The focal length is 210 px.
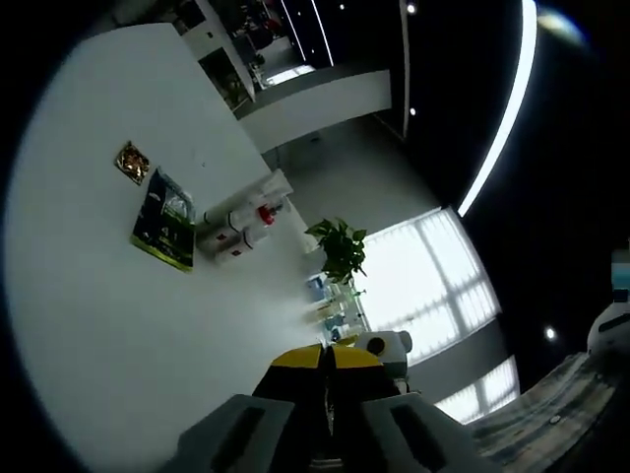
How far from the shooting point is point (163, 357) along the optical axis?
0.523ft

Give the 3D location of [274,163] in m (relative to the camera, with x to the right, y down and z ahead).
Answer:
(-0.890, -1.527, 3.362)

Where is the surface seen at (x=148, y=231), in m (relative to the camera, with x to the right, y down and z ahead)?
(-0.235, -0.025, 0.202)

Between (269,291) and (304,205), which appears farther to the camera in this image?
(304,205)

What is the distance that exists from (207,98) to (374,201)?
254.3 centimetres

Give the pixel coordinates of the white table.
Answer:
(89,325)

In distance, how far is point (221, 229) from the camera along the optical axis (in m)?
0.30

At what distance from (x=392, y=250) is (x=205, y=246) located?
2491mm

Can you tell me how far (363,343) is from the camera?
0.25 metres

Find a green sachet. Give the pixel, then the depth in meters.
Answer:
[165, 220], 0.243 meters

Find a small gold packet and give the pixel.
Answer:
(131, 161)

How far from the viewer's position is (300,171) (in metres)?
3.19

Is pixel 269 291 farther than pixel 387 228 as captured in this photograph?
No

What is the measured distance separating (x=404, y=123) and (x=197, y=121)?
10.308 feet

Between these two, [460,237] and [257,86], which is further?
[257,86]

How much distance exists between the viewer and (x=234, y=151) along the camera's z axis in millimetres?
654

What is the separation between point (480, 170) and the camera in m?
1.49

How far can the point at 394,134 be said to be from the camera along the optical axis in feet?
9.98

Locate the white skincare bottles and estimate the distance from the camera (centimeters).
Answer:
(239, 219), 30.4 centimeters

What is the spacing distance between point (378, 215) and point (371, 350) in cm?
263.4

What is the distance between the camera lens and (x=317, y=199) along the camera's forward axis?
2.97m
